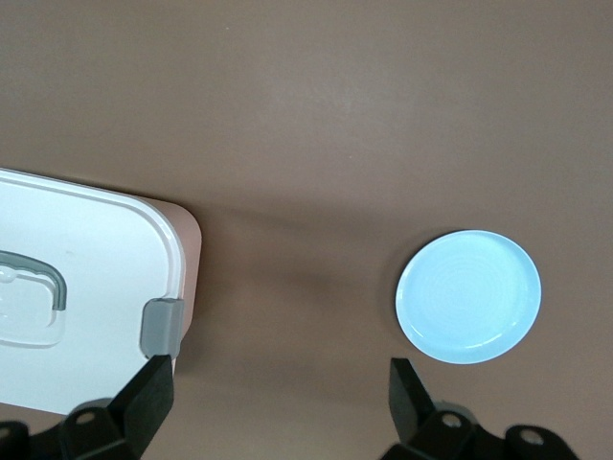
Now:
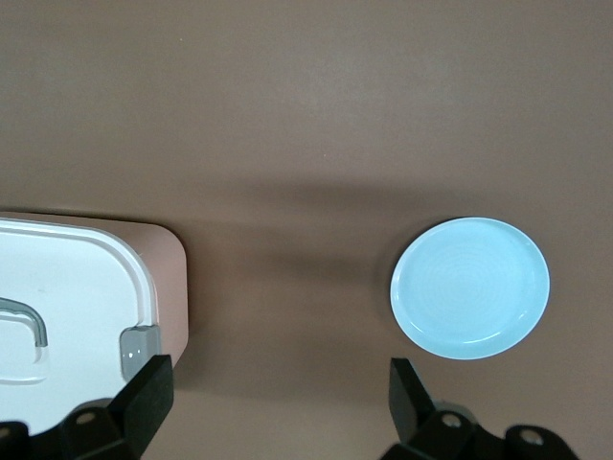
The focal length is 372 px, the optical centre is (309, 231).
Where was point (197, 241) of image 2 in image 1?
[214, 225]
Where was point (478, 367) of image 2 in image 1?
[468, 372]
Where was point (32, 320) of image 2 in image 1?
[53, 282]
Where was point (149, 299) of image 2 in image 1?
[179, 272]
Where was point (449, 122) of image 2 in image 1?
[468, 139]
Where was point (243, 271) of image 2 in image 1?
[256, 260]
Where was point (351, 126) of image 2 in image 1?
[379, 131]
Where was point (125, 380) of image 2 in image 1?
[143, 352]
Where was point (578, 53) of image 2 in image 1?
[587, 93]
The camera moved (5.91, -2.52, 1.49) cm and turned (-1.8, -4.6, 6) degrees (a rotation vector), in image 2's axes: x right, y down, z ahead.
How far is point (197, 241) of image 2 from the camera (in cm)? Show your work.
In image 1: (214, 225)
Lens distortion: small
Without the rotation = (214, 225) rotated by (1.8, 4.6, -6) degrees = (244, 222)
Shift in x = 244 - 197 = 47 px
Pixels from centre = 244 - 309 = -65 px
Depth = (focal length * move right - pixels from centre * move ahead) / shift = (372 * 5.91 - (-65) * 1.49) / 47 = (2198.52 - (-96.85)) / 47 = 2295.37 / 47 = 48.8 cm
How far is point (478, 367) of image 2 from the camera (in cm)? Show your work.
In image 1: (468, 372)
Lens distortion: small
Without the rotation = (468, 372) rotated by (1.8, 4.6, -6) degrees = (517, 345)
Shift in x = 517 - 478 = 39 px
Pixels from centre = 517 - 309 = 208 px
Depth = (focal length * move right - pixels from centre * move ahead) / shift = (372 * 5.91 - 208 * 1.49) / 39 = (2198.52 - 309.92) / 39 = 1888.6 / 39 = 48.4 cm
